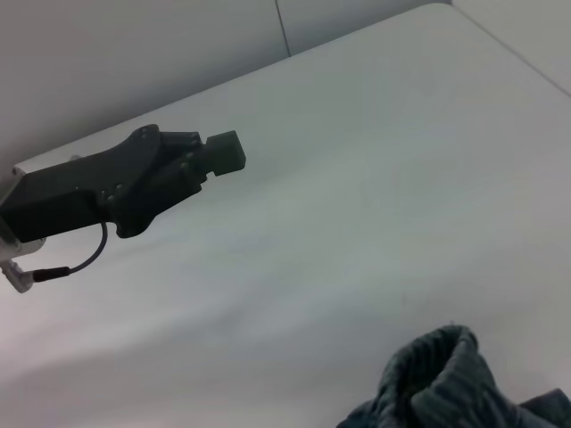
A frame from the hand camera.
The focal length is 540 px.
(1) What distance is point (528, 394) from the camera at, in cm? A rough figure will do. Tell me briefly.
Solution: The depth of point (528, 394) is 33 centimetres.
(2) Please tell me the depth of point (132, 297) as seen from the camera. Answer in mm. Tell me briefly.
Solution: Along the camera's viewing axis, point (132, 297) is 449 millimetres out.
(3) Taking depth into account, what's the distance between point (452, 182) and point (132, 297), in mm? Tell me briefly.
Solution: The distance separating point (452, 182) and point (132, 297) is roughly 283 millimetres.
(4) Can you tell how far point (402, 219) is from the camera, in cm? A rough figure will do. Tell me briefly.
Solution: Relative to the camera, point (402, 219) sits at a depth of 44 centimetres.
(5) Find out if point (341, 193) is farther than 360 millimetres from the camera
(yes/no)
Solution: Yes.
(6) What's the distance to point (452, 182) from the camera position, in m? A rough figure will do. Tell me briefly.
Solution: Looking through the camera, point (452, 182) is about 0.45 metres away.
